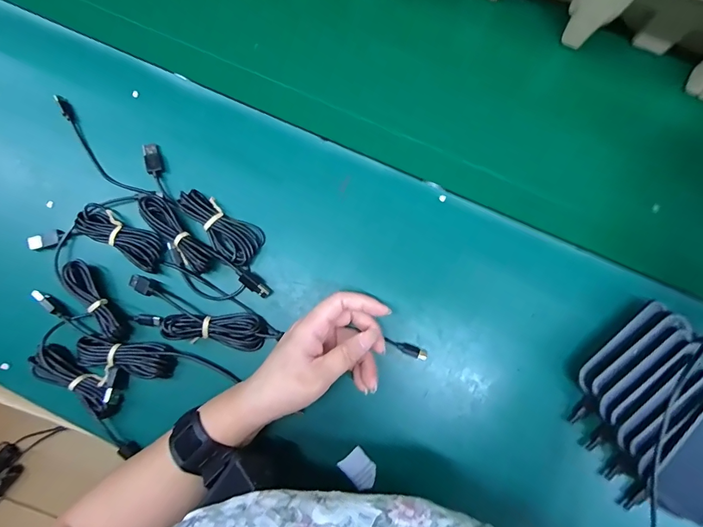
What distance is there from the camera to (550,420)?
0.354 m

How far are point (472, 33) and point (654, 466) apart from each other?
436 millimetres

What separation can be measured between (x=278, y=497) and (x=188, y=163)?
1.019 ft

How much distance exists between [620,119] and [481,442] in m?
0.348

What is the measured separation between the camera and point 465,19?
420 mm

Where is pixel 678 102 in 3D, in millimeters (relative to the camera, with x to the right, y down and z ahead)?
(315, -155, 383)

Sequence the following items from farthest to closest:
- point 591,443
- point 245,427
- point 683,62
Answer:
point 683,62 → point 591,443 → point 245,427

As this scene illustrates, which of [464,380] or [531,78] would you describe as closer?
[464,380]

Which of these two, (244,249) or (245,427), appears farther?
(244,249)

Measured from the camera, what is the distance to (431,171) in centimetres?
47.5

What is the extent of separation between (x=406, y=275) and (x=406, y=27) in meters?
0.280

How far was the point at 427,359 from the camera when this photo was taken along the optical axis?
36.8cm

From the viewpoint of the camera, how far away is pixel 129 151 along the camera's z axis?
0.390m

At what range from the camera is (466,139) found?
458 millimetres

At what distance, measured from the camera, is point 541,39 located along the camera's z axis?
40.6 centimetres

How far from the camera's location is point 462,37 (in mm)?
426

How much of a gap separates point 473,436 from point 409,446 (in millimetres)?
59

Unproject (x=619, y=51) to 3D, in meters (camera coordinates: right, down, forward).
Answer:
(0.266, -0.211, 0.394)

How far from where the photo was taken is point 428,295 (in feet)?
1.239

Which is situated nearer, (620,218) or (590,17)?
(590,17)

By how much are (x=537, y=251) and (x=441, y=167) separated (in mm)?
160

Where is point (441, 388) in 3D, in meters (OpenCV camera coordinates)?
(0.082, 0.115, 0.364)

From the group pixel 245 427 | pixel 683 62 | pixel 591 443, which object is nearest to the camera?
pixel 245 427
